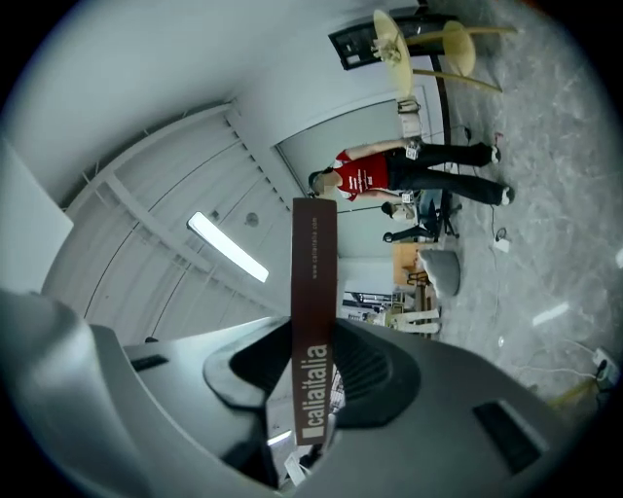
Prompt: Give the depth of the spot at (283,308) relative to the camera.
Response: ~90.6 inches

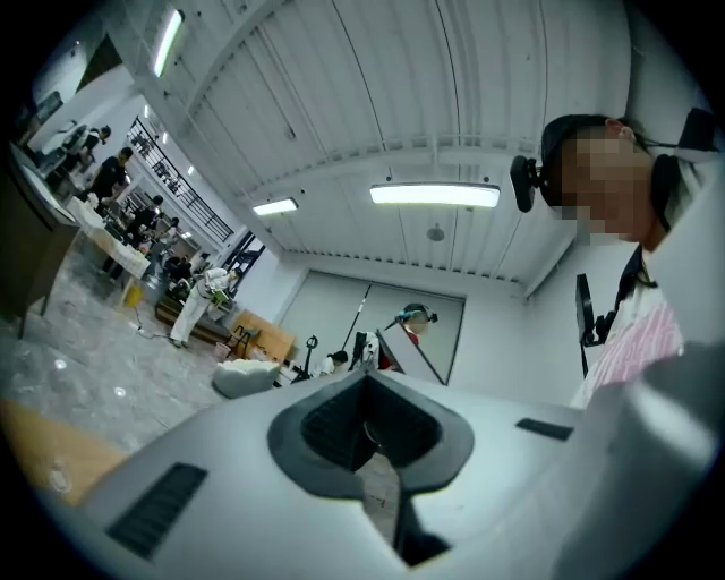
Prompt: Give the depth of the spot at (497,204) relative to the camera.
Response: ~51.7 inches

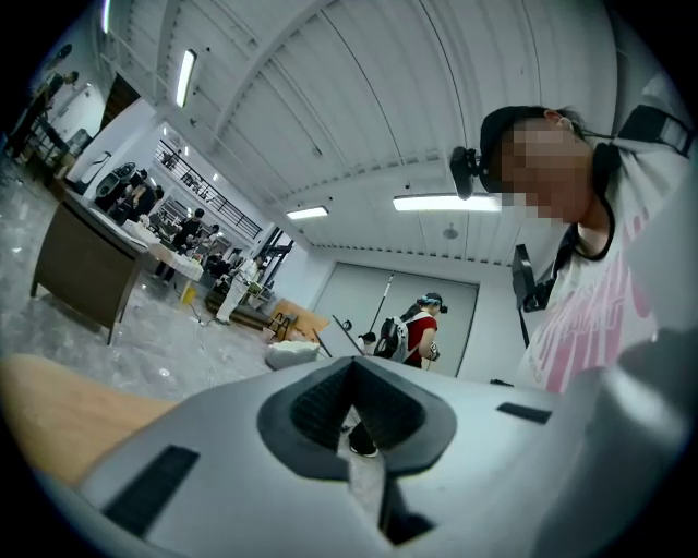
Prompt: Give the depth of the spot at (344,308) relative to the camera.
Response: ~134.3 inches

